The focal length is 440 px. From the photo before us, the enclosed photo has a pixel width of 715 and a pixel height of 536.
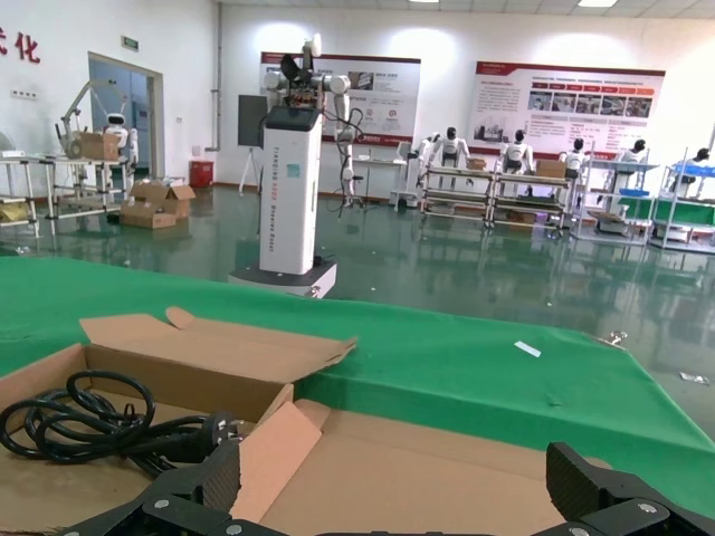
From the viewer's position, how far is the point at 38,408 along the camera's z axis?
15.95 inches

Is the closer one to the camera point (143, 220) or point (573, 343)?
point (573, 343)

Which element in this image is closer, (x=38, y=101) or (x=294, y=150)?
(x=294, y=150)

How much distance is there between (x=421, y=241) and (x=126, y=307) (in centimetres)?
429.6

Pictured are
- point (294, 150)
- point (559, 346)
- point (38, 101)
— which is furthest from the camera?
point (38, 101)

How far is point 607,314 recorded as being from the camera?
10.309 ft

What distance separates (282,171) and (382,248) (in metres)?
2.166

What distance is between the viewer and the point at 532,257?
180.01 inches

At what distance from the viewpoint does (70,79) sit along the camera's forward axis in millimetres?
5012

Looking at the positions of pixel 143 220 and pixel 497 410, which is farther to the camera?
pixel 143 220

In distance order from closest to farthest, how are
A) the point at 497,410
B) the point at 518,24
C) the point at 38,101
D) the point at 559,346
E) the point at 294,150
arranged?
the point at 497,410 → the point at 559,346 → the point at 294,150 → the point at 38,101 → the point at 518,24

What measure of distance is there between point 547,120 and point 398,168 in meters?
2.184

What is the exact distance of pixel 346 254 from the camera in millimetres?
4199

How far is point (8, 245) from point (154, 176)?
2.872 m

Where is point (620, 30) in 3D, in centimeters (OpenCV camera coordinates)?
(344.0, -317.0, 570.9)

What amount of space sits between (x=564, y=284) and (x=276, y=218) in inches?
101.84

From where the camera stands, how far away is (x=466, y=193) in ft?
19.887

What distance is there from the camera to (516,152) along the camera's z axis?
5.735 m

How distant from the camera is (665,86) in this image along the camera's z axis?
5.700m

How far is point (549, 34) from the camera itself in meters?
5.876

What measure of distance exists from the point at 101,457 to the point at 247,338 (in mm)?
275

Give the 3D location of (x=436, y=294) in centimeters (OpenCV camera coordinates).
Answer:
(57.6, 17.8, 331.1)

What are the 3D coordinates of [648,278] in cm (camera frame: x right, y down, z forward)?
(272.0, 7.5, 408.7)
